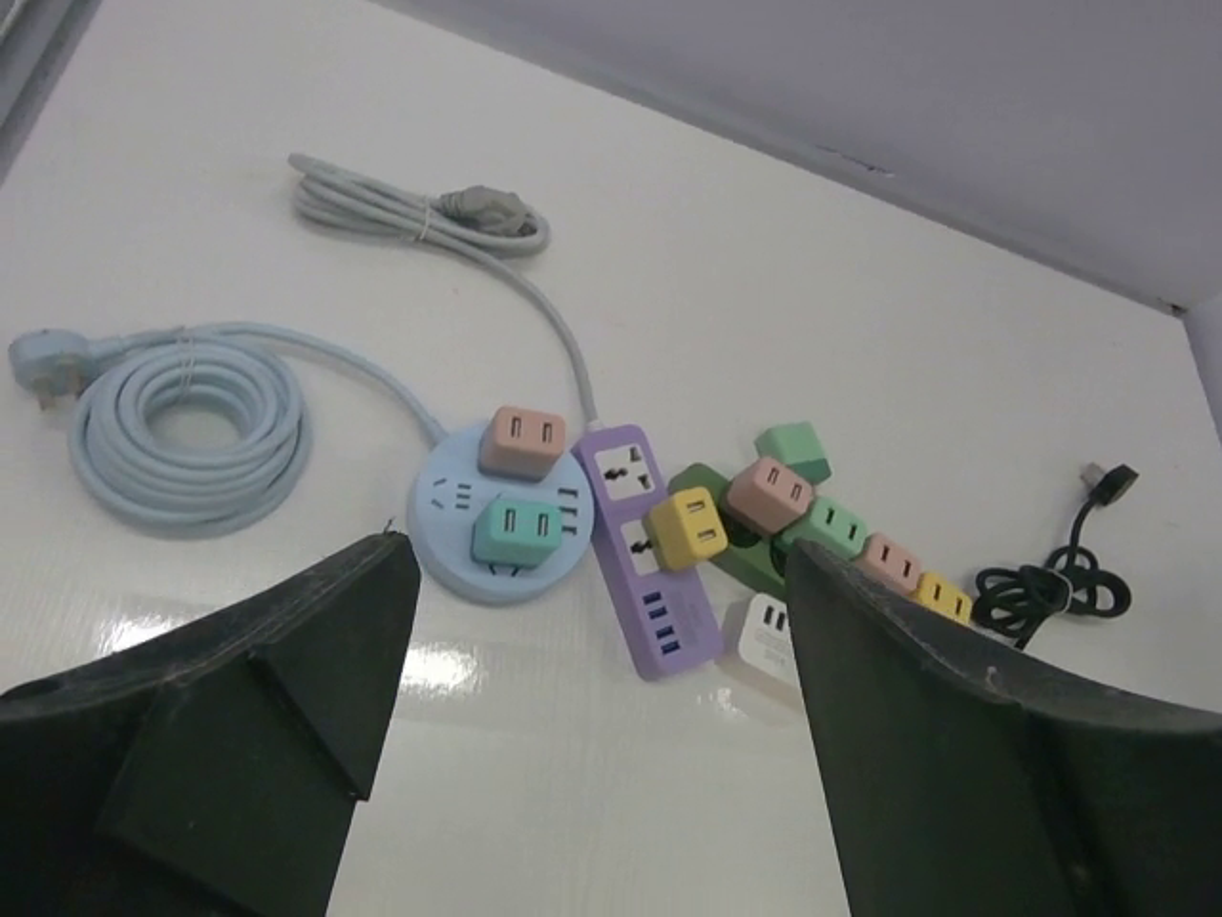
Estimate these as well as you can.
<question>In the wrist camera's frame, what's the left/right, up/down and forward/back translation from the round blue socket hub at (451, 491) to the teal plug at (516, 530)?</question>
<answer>Right 4.3 cm, then down 1.9 cm, then back 3.6 cm.</answer>
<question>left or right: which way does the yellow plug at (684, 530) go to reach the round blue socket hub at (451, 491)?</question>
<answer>Left.</answer>
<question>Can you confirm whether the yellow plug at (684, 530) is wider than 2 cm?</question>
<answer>Yes.</answer>
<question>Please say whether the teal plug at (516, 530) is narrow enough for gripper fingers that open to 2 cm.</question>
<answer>No.</answer>
